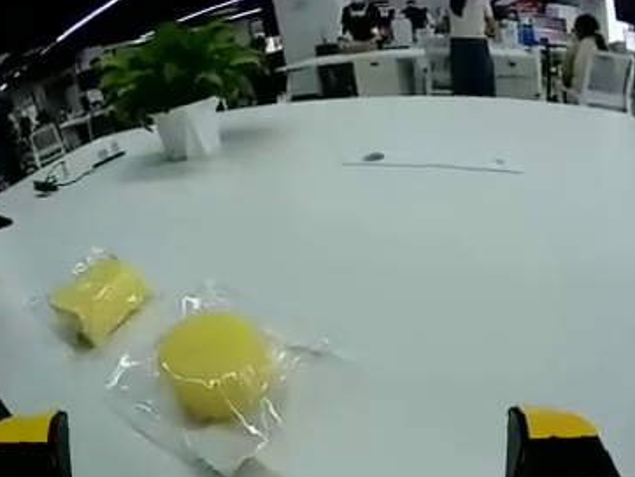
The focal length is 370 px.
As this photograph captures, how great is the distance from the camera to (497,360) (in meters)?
0.226

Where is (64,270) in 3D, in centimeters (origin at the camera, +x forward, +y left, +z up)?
(44.2, 36.5, -4.4)

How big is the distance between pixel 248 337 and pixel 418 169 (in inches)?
15.67

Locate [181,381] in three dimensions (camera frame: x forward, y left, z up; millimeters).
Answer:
(211, 86, -91)

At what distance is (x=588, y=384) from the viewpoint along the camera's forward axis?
18.6 cm

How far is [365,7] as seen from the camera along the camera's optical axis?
3.344m

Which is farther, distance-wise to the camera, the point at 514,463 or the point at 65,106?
the point at 65,106

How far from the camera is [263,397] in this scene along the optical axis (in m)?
0.231

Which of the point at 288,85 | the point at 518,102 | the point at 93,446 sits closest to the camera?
the point at 93,446

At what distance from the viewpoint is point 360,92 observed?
9.448 feet

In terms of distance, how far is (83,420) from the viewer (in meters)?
0.221

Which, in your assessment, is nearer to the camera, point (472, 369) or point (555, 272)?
point (472, 369)

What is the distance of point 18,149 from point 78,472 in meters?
6.100

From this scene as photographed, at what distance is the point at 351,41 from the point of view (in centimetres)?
346.8

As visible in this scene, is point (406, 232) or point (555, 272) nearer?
point (555, 272)

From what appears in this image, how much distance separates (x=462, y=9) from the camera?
2.006 metres

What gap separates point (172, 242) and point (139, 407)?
26.0cm

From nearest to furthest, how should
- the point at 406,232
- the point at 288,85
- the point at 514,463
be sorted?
the point at 514,463, the point at 406,232, the point at 288,85

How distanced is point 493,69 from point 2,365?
3016 mm

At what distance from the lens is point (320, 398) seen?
227mm

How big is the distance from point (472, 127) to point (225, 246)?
0.566 m

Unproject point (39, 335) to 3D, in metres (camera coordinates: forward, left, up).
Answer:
(0.319, 0.311, -0.108)

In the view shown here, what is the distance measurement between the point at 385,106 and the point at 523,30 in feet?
13.374
